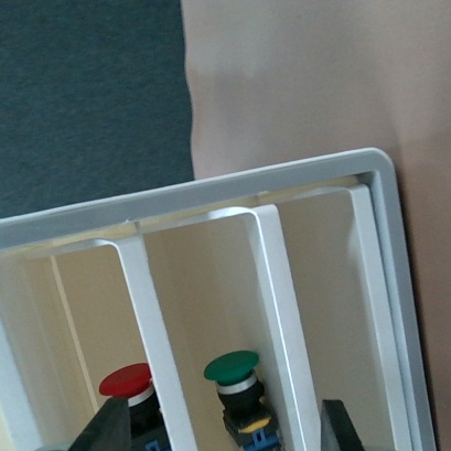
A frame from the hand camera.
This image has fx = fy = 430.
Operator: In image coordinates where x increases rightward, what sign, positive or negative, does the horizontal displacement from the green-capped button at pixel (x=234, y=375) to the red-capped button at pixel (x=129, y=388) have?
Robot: negative
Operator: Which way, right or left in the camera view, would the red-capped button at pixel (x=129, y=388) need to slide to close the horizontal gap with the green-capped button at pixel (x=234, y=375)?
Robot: right
